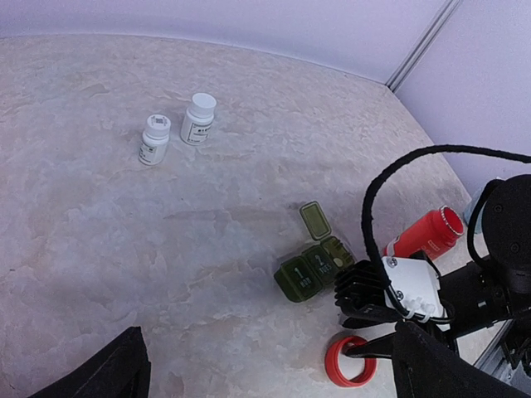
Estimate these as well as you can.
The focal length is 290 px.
Prompt: Tapping the red bottle at (436, 232) on its right side as the camera sees it: will that move the red bottle at (436, 232) away from the cap at (203, 104)?
Response: no

Prompt: To line the cap at (203, 104) up vertically with the red bottle at (436, 232) in the picture, must the cap at (203, 104) slide to the right?
Response: yes

Prompt: If paint floods the photo upward from the bottom, does the cap at (203, 104) stay clear of it longer than the red bottle at (436, 232)?
Response: yes

